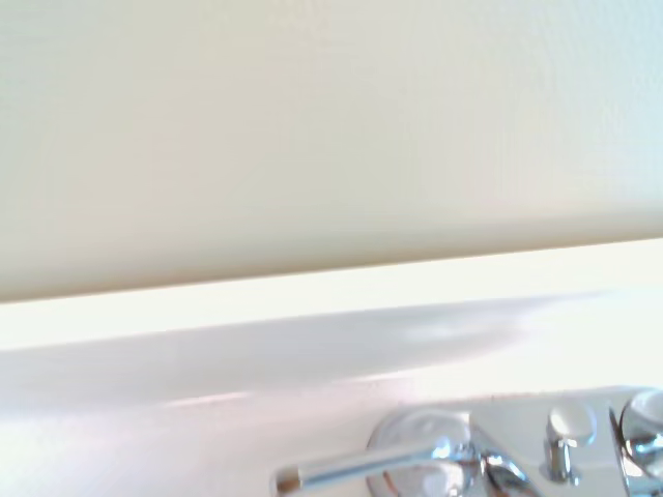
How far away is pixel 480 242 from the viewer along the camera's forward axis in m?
0.383

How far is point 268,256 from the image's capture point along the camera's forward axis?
1.211ft

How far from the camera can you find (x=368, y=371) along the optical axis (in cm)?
34.6

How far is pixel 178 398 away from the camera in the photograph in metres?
0.337

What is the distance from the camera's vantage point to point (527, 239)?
385 mm
